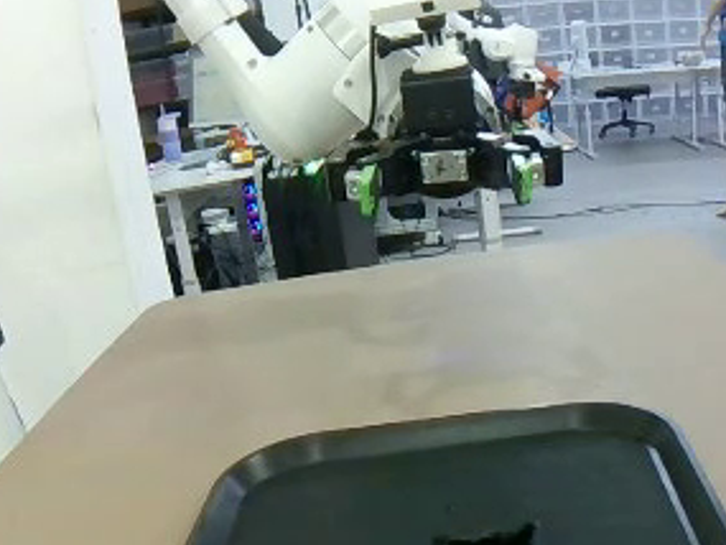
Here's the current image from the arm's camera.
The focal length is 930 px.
Find the distance between the spot at column 26, row 57 and the camera.
1) 0.51 metres 2) 0.27 metres 3) 1.85 metres 4) 0.97 metres
Answer: 3
The spot at column 268, row 518 vs the spot at column 592, row 217: is the first one nearer the camera?
1) No 2) Yes
Answer: 2
I want to know how far the spot at column 31, row 421 is from the camera.
1) 2.06 metres 2) 7.07 metres 3) 3.81 metres
Answer: 1
The spot at column 72, row 34: more than 4 metres from the lens or not?
1) No 2) Yes
Answer: 1
